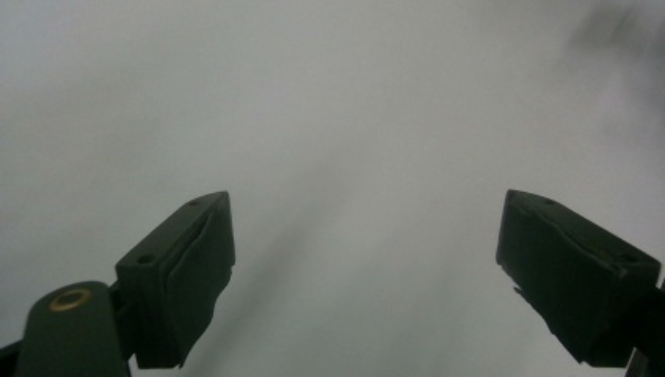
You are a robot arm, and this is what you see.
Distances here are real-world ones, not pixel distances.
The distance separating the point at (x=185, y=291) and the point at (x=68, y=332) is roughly 2.0 cm.
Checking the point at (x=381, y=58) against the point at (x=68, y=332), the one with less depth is the point at (x=68, y=332).
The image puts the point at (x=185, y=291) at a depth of 7.1 cm.
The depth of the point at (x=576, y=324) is 7.0 cm.
